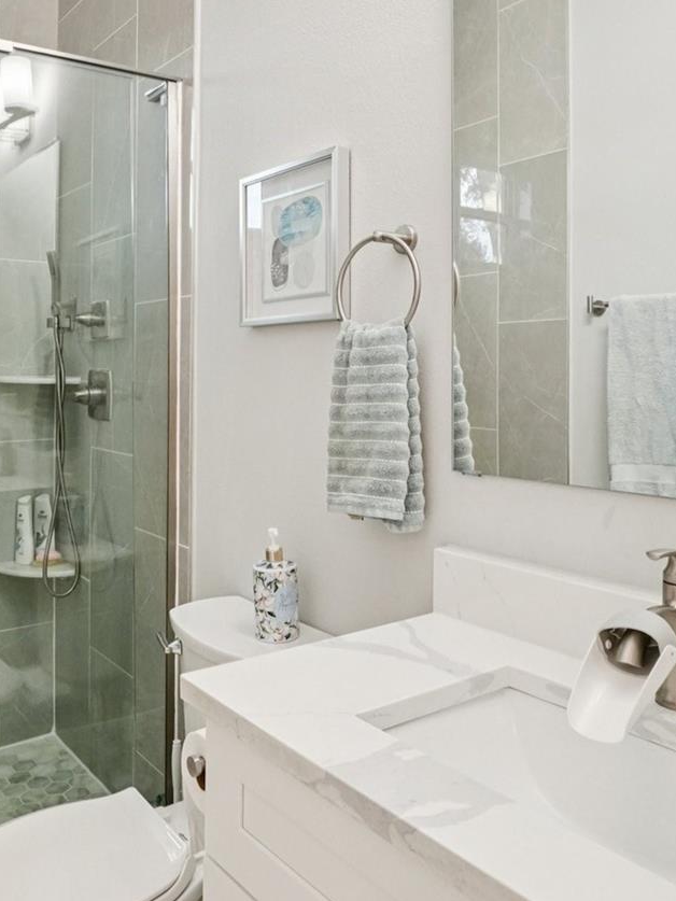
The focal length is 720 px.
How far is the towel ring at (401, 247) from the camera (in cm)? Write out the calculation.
Opposite edges: (404, 227), (404, 328)
Physical span ~ 16.8 cm
Apparent span = 328 - 227 = 101 px
Distance = focal length * physical span / apparent span = 720 * 16.8 / 101 = 119.8 cm
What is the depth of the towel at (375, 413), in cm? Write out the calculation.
Opposite edges: (392, 321), (392, 530)
Physical span ~ 34.7 cm
Apparent span = 530 - 321 = 209 px
Distance = focal length * physical span / apparent span = 720 * 34.7 / 209 = 119.5 cm
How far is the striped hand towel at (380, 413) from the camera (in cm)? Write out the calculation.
Opposite edges: (391, 320), (391, 529)
Physical span ~ 34.6 cm
Apparent span = 529 - 320 = 209 px
Distance = focal length * physical span / apparent span = 720 * 34.6 / 209 = 119.2 cm
